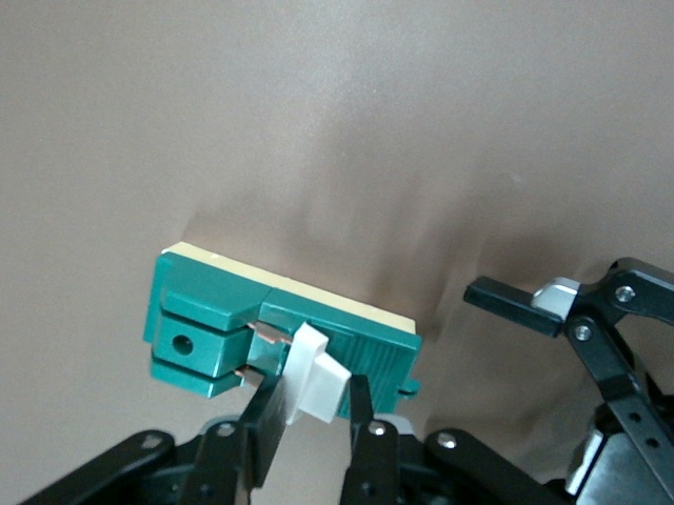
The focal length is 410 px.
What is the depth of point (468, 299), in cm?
15.7
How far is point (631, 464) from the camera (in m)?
0.139
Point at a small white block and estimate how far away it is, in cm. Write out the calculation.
Position in the image: (317, 379)
Opposite edges: (314, 328), (319, 418)
Apparent size = √((319 − 314)² + (418 − 328)²) = 90 px
True size ≈ 3.6 cm
Distance = focal length × true size ÷ apparent size = 410 × 3.6 ÷ 90 = 16.4 cm
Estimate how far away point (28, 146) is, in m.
0.190
